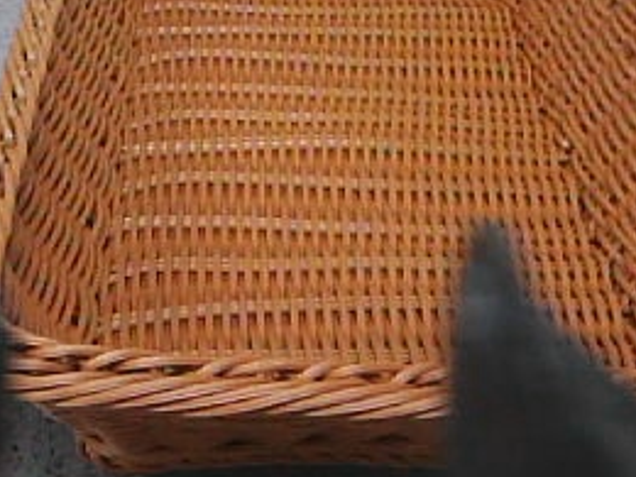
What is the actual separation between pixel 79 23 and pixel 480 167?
0.161 meters

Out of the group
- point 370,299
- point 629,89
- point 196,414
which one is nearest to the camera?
point 196,414

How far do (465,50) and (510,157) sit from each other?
0.076 metres

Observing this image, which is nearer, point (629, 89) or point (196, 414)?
point (196, 414)

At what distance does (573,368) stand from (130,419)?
208mm

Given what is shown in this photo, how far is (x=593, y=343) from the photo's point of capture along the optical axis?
38.8 centimetres

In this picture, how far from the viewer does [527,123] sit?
480mm

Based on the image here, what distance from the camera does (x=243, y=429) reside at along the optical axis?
307 millimetres

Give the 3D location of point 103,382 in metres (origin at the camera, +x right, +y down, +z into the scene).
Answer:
(-0.049, 0.033, 0.279)

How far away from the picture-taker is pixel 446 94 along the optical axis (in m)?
0.491

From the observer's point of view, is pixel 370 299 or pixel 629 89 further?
pixel 629 89

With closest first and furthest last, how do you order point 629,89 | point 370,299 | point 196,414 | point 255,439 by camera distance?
point 196,414
point 255,439
point 370,299
point 629,89

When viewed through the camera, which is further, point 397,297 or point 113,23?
point 113,23

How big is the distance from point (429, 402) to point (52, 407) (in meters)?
0.088

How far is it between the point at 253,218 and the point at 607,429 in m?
0.332

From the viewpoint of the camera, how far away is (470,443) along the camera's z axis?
4.43 inches

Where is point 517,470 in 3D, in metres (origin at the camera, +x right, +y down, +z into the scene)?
(0.016, 0.019, 0.102)

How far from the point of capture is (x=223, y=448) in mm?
327

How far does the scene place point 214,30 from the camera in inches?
20.33

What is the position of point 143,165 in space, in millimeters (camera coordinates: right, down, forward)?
(-64, -27, 436)

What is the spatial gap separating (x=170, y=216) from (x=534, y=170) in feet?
0.458

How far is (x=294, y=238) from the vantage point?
0.418m

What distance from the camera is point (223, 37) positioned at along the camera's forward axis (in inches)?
20.15
